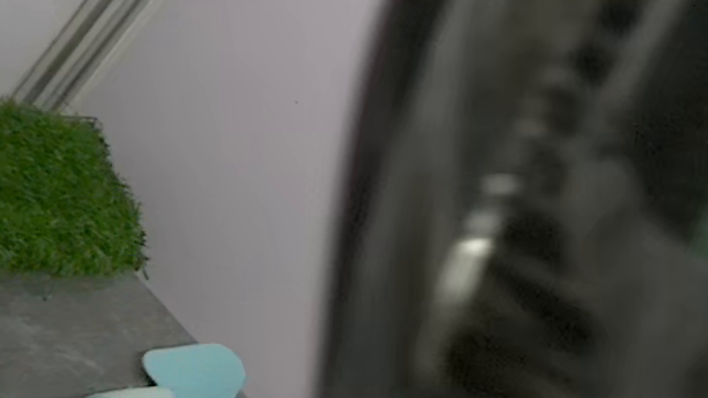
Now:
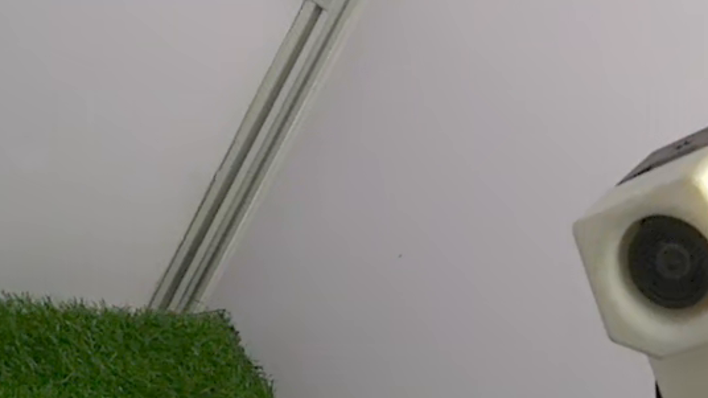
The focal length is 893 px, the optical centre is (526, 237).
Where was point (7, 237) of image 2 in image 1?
out of view
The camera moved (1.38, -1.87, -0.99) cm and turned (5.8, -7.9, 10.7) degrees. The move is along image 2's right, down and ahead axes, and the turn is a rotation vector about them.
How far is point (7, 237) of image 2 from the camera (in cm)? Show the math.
Same point in image 1: out of view, so can't triangulate
Depth by eye ≈ 69.5 cm
